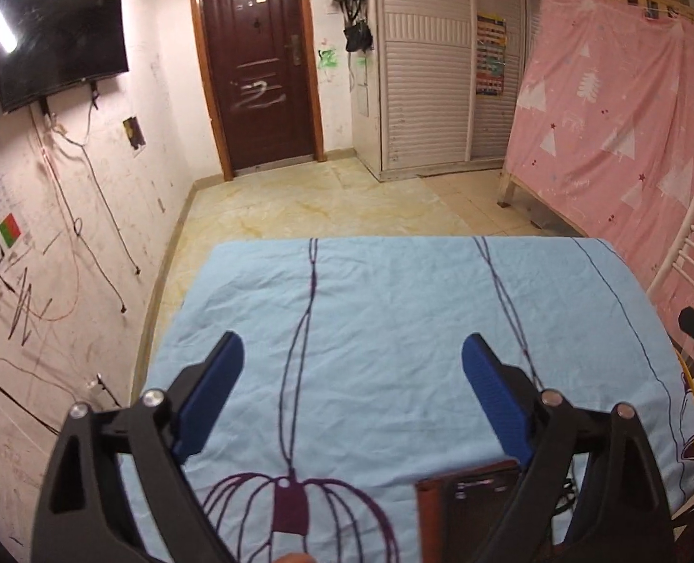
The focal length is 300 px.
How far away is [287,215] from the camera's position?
72.17 inches

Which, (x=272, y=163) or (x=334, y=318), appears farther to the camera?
(x=272, y=163)

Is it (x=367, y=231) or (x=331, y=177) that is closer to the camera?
(x=367, y=231)

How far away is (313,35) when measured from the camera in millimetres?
1682

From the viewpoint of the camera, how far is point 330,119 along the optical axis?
2221 millimetres

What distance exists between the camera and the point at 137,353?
1.00 m

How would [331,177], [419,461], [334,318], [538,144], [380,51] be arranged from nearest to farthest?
[419,461]
[334,318]
[538,144]
[380,51]
[331,177]

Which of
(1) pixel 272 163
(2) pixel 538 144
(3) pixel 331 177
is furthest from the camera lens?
(1) pixel 272 163

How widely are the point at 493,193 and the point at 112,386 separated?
7.973 ft

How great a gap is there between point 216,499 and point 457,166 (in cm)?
243.4

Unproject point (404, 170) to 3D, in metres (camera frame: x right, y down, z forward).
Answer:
(0.424, -0.810, 2.055)

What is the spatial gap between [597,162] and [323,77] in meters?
2.01

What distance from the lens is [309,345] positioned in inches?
10.12

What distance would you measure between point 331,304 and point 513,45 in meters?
2.58

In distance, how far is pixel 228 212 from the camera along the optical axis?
1921 mm

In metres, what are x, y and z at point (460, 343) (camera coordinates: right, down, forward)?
(0.100, 0.056, 0.247)

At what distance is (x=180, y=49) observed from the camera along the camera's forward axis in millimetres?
1443

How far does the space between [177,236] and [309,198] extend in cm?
93.9

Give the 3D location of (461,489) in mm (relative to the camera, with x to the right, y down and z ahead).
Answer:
(70, 131, 142)

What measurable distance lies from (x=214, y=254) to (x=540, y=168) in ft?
5.59

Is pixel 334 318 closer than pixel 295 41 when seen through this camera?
Yes

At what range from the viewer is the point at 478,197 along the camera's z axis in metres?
1.88

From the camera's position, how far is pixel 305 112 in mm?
2151
